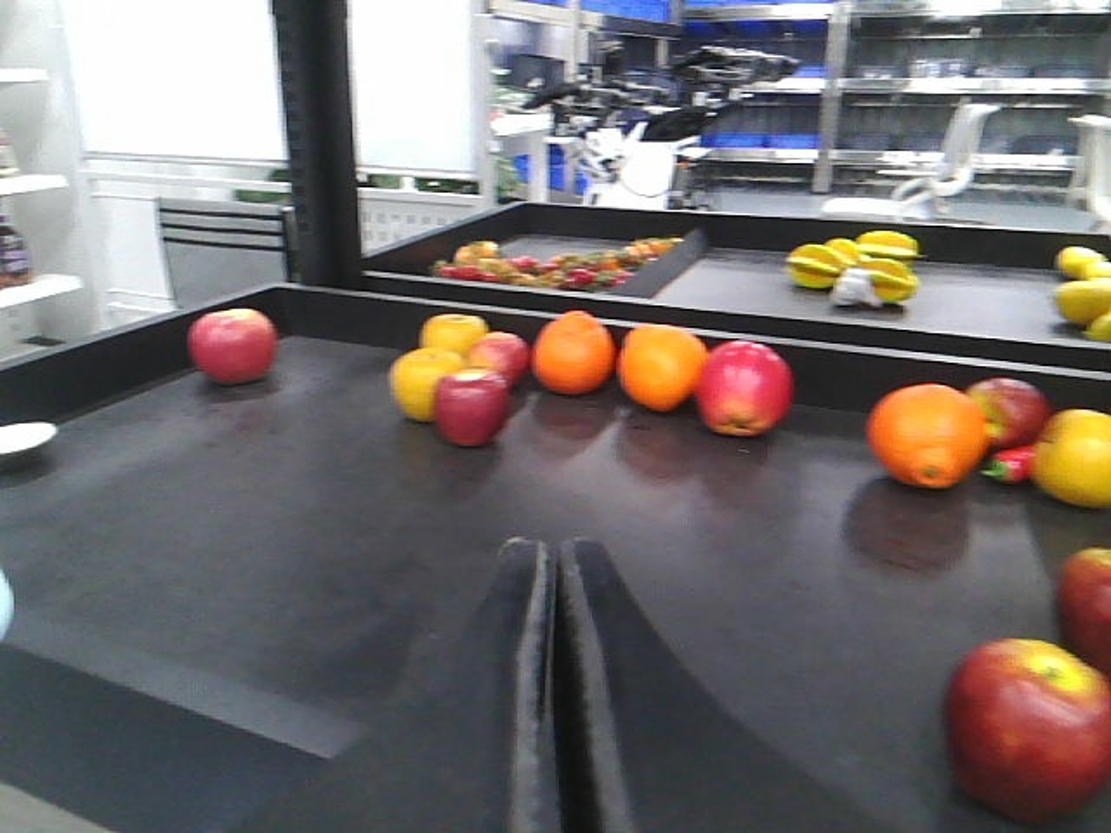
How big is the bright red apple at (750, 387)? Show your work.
Actual size ≈ 9.4 cm
Edge pixels: (696, 387), (792, 387)
Size in the image = 792 − 696 = 96 px
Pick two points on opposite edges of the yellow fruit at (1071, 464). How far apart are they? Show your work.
Actual size ≈ 7.8 cm
Edge pixels: (1071, 410), (1071, 502)
Size in the image = 502 − 410 = 92 px
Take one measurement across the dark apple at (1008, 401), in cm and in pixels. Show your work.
Actual size ≈ 6.8 cm
Edge pixels: (997, 378), (1029, 443)
Size in the image = √((1029 − 997)² + (443 − 378)²) = 72 px
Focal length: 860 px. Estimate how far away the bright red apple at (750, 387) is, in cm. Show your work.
Distance = focal length × actual size / size in the image = 860 × 9.4 / 96 = 84.2 cm
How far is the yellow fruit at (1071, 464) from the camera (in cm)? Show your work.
Distance = focal length × actual size / size in the image = 860 × 7.8 / 92 = 72.9 cm
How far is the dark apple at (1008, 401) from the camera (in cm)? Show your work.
Distance = focal length × actual size / size in the image = 860 × 6.8 / 72 = 81.2 cm
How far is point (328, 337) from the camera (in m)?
1.199
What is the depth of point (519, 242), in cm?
183.8
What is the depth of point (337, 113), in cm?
116.3
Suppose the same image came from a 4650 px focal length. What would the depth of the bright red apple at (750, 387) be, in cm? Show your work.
Distance = focal length × actual size / size in the image = 4650 × 9.4 / 96 = 455.3 cm
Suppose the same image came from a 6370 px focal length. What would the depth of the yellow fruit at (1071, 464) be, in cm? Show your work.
Distance = focal length × actual size / size in the image = 6370 × 7.8 / 92 = 540.1 cm
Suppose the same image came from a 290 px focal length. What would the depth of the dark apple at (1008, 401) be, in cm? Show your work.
Distance = focal length × actual size / size in the image = 290 × 6.8 / 72 = 27.4 cm
